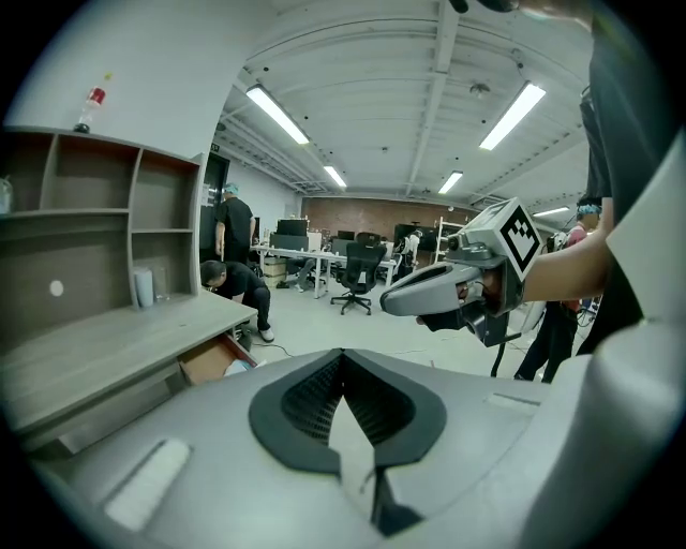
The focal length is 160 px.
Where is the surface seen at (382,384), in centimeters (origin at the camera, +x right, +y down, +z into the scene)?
(1.8, 5.0, 6.2)

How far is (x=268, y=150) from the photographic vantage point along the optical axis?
2711 mm

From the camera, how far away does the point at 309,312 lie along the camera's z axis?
2.19 meters

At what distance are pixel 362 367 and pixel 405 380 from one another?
0.083 feet

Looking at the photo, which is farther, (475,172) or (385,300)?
(475,172)

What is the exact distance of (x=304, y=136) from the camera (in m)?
1.91

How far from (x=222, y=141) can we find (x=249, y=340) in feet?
12.41

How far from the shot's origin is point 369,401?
7.1 cm

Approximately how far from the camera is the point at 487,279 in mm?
129

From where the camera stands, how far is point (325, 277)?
10.869 feet

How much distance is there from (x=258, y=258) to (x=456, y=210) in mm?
5613

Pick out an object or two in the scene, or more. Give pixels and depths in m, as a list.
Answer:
- drawer [209, 359]: 0.400 m

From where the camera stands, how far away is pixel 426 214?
4373mm

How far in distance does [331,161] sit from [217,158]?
2623 mm

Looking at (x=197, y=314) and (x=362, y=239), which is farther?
(x=362, y=239)

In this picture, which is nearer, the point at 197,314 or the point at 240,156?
the point at 197,314

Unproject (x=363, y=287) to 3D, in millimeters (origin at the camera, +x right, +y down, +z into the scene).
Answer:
(298, 228, 2184)

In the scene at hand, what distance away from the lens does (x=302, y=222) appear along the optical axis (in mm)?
2669
